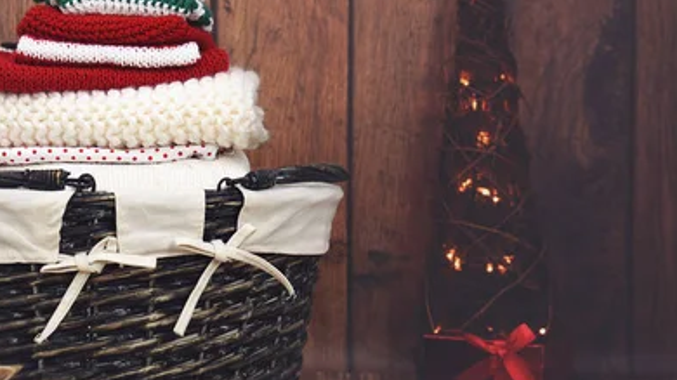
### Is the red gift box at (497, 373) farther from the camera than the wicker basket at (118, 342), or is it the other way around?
red gift box

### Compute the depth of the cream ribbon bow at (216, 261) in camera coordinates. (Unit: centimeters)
158.6

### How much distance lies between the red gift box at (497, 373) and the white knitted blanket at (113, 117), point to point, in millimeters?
511

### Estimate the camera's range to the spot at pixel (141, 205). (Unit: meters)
1.575

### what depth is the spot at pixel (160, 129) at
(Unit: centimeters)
167.5

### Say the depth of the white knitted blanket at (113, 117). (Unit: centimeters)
167.6

